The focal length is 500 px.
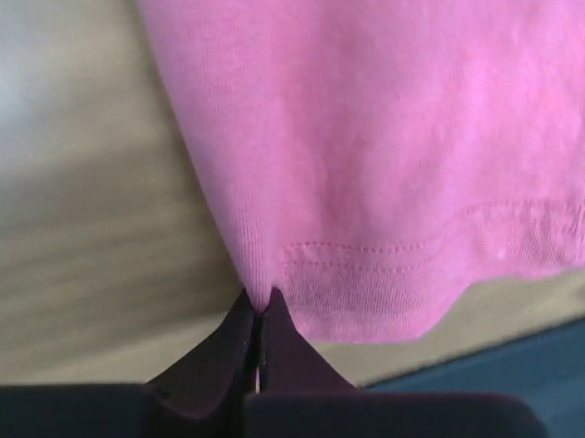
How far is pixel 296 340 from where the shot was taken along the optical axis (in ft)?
0.329

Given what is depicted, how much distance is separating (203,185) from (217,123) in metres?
0.017

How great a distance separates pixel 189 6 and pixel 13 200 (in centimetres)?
6.1

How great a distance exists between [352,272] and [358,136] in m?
0.043

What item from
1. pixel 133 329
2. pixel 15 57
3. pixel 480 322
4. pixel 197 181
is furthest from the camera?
pixel 480 322

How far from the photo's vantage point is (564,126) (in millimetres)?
146

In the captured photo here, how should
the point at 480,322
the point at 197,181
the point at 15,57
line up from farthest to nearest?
the point at 480,322 > the point at 197,181 > the point at 15,57

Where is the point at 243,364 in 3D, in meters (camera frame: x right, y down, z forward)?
(-0.009, 0.026, 0.088)

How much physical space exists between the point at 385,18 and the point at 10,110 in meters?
0.084

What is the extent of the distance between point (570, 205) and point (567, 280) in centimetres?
4.4

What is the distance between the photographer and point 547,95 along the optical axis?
5.49 inches

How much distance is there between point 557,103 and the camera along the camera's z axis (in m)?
0.141

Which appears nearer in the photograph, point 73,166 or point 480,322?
point 73,166

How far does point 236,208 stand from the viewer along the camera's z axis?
12.6 centimetres

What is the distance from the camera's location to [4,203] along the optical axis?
114mm

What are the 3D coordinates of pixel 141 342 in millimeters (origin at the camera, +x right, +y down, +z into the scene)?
(-46, 38, 149)

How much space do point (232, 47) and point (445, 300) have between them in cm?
10.9

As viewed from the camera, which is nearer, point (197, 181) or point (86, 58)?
point (86, 58)

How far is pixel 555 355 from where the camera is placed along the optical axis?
8.54 inches

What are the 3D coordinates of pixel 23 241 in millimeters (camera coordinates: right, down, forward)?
(-67, 5, 120)

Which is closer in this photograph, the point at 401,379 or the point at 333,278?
the point at 333,278

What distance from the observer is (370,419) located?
31 millimetres

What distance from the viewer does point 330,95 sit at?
12.3 cm
